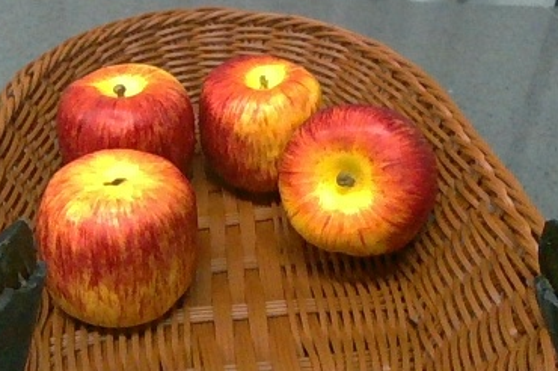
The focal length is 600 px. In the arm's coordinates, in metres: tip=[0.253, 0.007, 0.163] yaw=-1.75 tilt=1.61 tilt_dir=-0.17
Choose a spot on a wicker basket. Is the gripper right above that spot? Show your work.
Wicker basket: pixel (302, 350)
Spot straight below the gripper: below the image
Gap right in the image ~ 0.029 m
Gap up in the image ~ 0.095 m
Image right, in the arm's axes = (cos(yaw), sin(yaw)) = (cos(-1.75), sin(-1.75)) = (-0.178, -0.984)
Image up, in the arm's axes = (-sin(yaw), cos(yaw)) = (0.984, -0.178)
Move = gap right * image right + gap up * image up = 0.029 * (-0.178, -0.984) + 0.095 * (0.984, -0.178) = (0.088, -0.045) m
Target = tip + move = (0.253, 0.007) + (0.088, -0.045) = (0.341, -0.038) m
Length of the move = sqrt(0.088**2 + (-0.045)**2) = 0.099 m
Lined up (within 0.02 m)? 0.099 >= 0.02, so no
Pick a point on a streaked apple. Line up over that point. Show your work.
Streaked apple: pixel (359, 169)
Spot straight below the gripper: below the image
Gap right in the image ~ 0.052 m
Gap up in the image ~ 0.138 m
Image right, in the arm's axes = (cos(yaw), sin(yaw)) = (cos(-1.75), sin(-1.75)) = (-0.178, -0.984)
Image up, in the arm's axes = (-sin(yaw), cos(yaw)) = (0.984, -0.178)
Move = gap right * image right + gap up * image up = 0.052 * (-0.178, -0.984) + 0.138 * (0.984, -0.178) = (0.127, -0.076) m
Target = tip + move = (0.253, 0.007) + (0.127, -0.076) = (0.380, -0.069) m
Length of the move = sqrt(0.127**2 + (-0.076)**2) = 0.148 m
Lined up already (within 0.02 m)? 0.148 >= 0.02, so no
